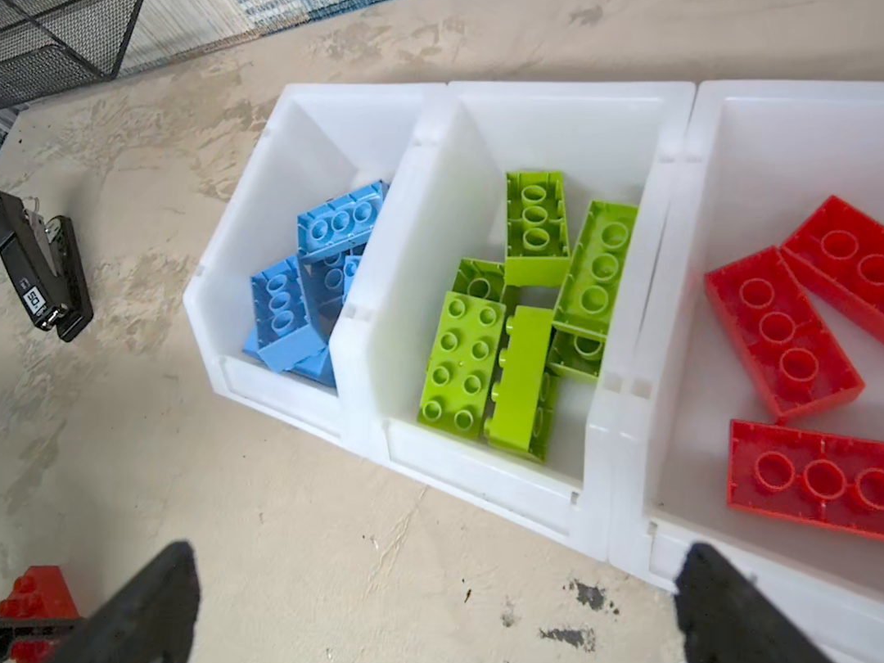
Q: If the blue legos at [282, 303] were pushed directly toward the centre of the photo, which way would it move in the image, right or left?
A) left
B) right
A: B) right
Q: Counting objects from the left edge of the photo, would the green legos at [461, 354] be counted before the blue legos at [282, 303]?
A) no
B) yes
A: A) no
